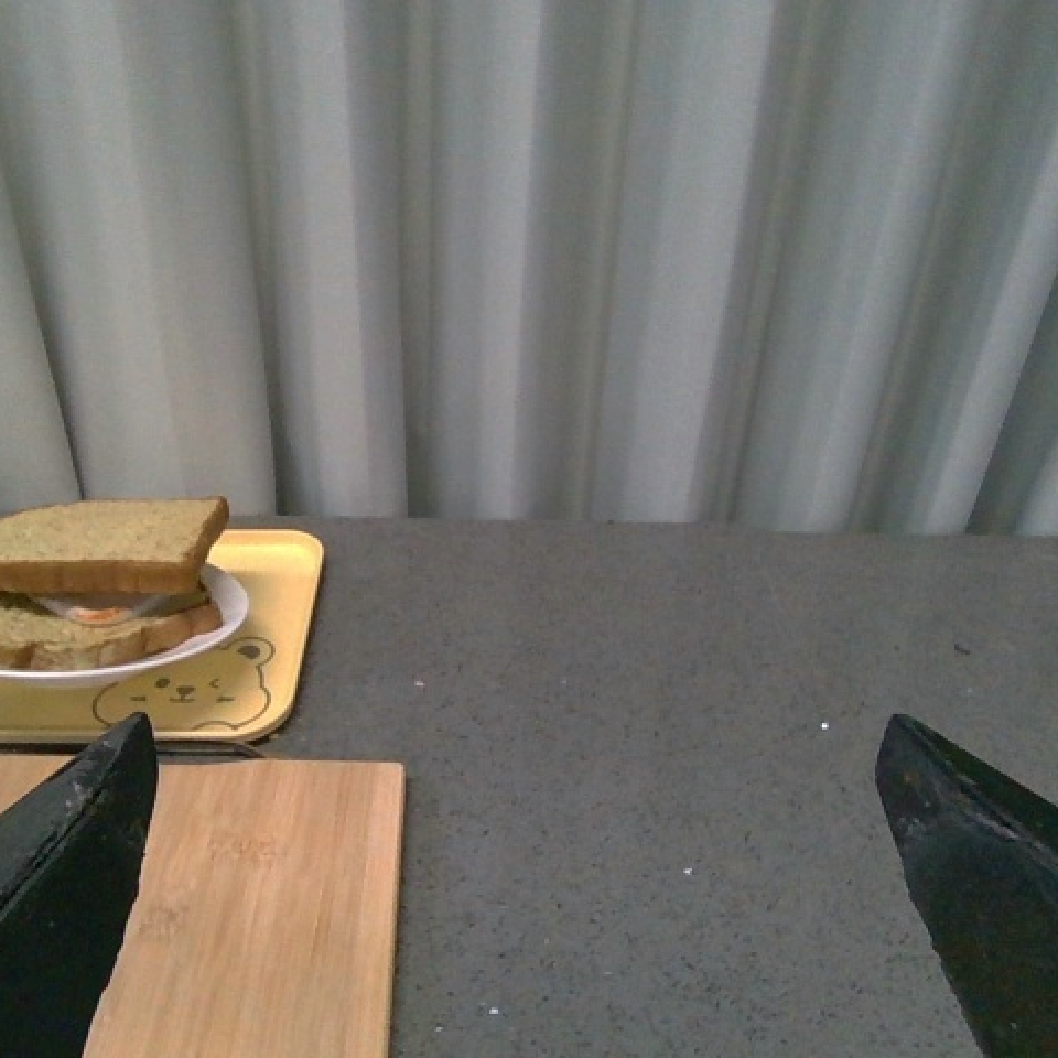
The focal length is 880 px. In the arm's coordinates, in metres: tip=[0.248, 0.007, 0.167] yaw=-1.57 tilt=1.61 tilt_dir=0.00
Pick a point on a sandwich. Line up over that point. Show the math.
Sandwich: at (89, 583)
Where the gripper would land: below the picture
Error right in the picture ≈ -0.204 m
Error up in the picture ≈ 0.345 m
Picture right, in the arm's axes = (cos(yaw), sin(yaw)) = (cos(-1.57), sin(-1.57)) = (0.001, -1.000)
Picture up, in the arm's axes = (-sin(yaw), cos(yaw)) = (1.000, 0.001)
Move = error right × picture right + error up × picture up = -0.204 × (0.001, -1.000) + 0.345 × (1.000, 0.001) = (0.345, 0.204) m
Target = tip + move = (0.248, 0.007) + (0.345, 0.204) = (0.593, 0.211) m
Distance to move = √(0.345² + 0.204²) = 0.401 m
Lined up to begin with (within 0.02 m)? 0.401 ≥ 0.02, so no
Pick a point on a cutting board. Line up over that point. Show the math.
Cutting board: at (261, 926)
Where the gripper would land: below the picture
Error right in the picture ≈ -0.087 m
Error up in the picture ≈ 0.177 m
Picture right, in the arm's axes = (cos(yaw), sin(yaw)) = (cos(-1.57), sin(-1.57)) = (0.001, -1.000)
Picture up, in the arm's axes = (-sin(yaw), cos(yaw)) = (1.000, 0.001)
Move = error right × picture right + error up × picture up = -0.087 × (0.001, -1.000) + 0.177 × (1.000, 0.001) = (0.177, 0.087) m
Target = tip + move = (0.248, 0.007) + (0.177, 0.087) = (0.425, 0.094) m
Distance to move = √(0.177² + 0.087²) = 0.197 m
Lined up to begin with (within 0.02 m)? 0.197 ≥ 0.02, so no
